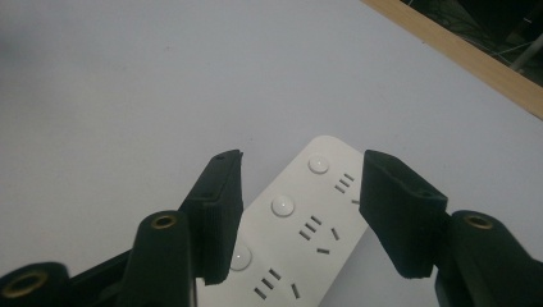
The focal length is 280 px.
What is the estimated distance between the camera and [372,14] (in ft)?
1.293

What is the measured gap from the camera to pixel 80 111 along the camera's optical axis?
248mm

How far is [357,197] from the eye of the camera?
19.1 cm

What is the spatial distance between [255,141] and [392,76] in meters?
0.187

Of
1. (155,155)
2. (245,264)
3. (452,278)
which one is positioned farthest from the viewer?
(155,155)

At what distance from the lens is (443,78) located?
1.066ft

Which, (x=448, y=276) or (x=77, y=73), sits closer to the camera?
(x=448, y=276)

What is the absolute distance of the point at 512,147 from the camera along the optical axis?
0.902 feet

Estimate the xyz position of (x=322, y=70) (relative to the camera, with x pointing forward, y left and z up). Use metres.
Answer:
(0.314, -0.058, 0.093)

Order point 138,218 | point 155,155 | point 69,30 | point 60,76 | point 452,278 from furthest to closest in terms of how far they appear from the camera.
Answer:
1. point 69,30
2. point 60,76
3. point 155,155
4. point 138,218
5. point 452,278

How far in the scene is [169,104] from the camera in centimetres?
26.4

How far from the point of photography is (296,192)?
189mm

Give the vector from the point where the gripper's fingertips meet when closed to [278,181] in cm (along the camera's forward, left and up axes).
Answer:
(8.0, 0.4, -1.3)

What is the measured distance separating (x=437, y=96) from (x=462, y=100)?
29mm

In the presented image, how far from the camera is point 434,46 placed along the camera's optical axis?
0.379 meters

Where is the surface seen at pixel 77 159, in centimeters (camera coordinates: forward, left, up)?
(22.1, 15.5, -0.5)

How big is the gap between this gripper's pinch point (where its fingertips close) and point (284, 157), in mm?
131

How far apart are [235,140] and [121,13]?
23.7 cm

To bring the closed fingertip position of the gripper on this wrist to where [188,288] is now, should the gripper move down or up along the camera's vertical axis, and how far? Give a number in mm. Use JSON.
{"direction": "down", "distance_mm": 17}

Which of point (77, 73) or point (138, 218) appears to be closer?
point (138, 218)

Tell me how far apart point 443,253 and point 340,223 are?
0.373 ft

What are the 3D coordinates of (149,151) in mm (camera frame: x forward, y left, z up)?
(232, 102, 1)

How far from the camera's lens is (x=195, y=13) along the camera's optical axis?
35.4cm

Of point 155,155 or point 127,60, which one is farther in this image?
point 127,60

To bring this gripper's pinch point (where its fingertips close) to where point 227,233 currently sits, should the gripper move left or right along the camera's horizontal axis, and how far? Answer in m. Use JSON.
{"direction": "left", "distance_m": 0.021}

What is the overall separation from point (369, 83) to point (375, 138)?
0.256ft

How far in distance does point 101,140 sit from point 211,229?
210 mm
